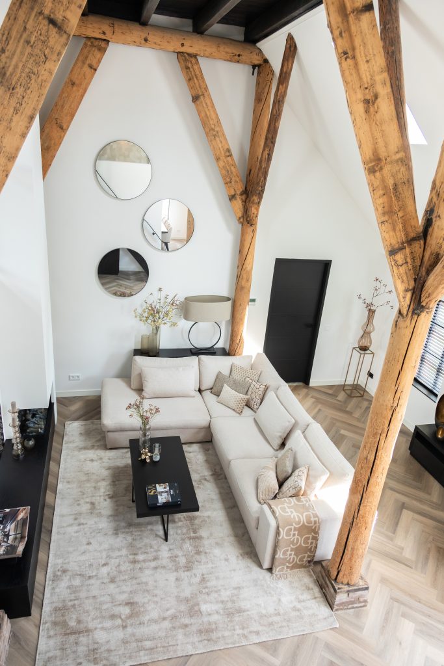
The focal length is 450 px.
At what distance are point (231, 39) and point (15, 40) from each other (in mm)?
4097

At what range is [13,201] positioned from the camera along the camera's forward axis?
397cm

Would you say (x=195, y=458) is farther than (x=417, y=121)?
Yes

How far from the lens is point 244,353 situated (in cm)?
667

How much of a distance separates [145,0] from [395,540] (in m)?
5.48

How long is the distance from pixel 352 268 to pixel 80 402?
4.27 m

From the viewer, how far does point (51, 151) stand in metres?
4.98

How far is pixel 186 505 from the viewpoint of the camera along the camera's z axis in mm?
3906

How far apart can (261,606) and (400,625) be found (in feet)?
3.53

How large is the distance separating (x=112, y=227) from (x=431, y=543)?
485 cm

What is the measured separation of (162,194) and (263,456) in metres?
3.35

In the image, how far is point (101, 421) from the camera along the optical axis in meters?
5.34

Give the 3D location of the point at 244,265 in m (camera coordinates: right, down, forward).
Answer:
(0.29, -0.89, 6.03)

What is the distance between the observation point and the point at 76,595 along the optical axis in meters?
3.45

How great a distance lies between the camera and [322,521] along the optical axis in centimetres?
378

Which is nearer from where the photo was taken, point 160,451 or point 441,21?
point 441,21

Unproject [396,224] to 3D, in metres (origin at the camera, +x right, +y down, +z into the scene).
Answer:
(1.01, -0.63, 2.64)

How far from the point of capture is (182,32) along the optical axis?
4.97 m

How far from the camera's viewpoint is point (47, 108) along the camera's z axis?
503cm

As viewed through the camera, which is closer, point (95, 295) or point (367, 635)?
point (367, 635)

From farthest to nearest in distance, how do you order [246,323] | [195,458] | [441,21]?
1. [246,323]
2. [195,458]
3. [441,21]

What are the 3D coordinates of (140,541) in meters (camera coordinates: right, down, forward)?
(-0.72, 1.82, 3.97)

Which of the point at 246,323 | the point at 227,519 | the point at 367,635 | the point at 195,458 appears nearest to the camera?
the point at 367,635
